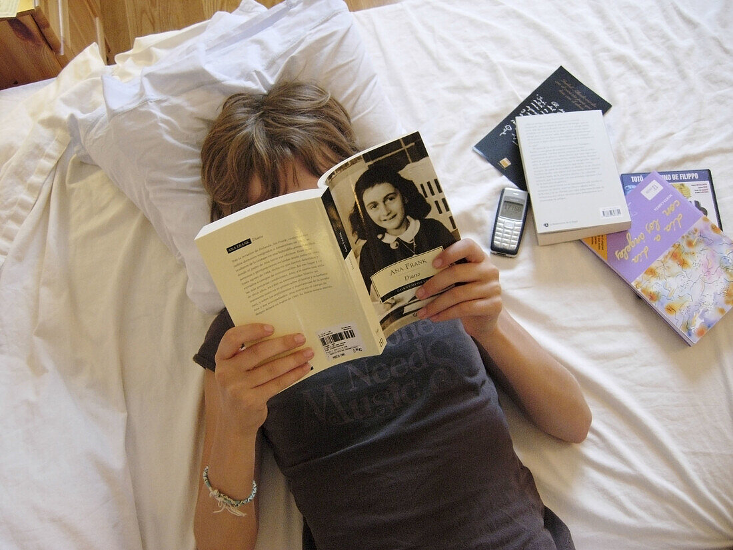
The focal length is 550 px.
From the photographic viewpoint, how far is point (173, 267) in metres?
1.05

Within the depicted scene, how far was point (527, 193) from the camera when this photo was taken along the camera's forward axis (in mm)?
1124

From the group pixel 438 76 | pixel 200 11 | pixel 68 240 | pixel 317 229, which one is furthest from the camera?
pixel 200 11

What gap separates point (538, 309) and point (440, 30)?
714 millimetres

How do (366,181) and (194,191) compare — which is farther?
(194,191)

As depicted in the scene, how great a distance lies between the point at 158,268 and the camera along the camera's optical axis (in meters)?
1.05

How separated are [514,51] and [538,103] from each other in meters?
0.16

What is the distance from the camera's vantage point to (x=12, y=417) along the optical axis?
0.87 m

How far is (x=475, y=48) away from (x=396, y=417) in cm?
89

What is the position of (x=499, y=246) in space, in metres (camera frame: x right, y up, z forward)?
(0.26, 0.06, 1.08)

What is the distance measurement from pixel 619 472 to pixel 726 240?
1.64 ft

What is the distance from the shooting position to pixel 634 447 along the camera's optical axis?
3.05 ft

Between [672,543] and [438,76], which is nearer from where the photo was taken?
[672,543]

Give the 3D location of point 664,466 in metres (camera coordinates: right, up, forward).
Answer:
(0.49, -0.32, 0.92)

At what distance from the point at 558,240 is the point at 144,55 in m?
0.95

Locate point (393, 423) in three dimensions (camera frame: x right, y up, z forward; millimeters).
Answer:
(40, -218, 812)

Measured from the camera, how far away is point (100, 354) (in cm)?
96

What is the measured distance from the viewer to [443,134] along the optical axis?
3.92ft

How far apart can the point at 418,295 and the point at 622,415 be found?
510 mm

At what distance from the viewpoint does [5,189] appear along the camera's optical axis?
1017 millimetres

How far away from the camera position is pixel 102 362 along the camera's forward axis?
3.15 feet

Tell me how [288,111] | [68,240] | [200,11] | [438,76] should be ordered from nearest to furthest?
1. [288,111]
2. [68,240]
3. [438,76]
4. [200,11]

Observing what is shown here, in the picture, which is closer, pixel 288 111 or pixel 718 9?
pixel 288 111
